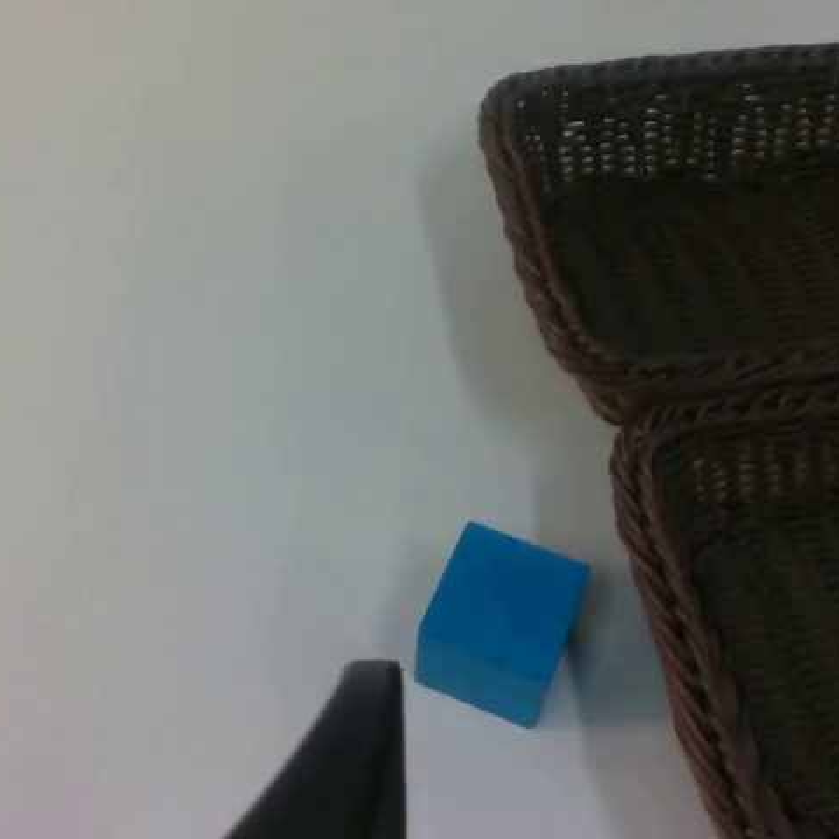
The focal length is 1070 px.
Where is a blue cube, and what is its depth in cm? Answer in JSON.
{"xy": [504, 623], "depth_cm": 37.9}
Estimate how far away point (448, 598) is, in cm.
38.3
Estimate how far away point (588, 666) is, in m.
0.42
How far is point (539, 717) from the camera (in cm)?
40.8
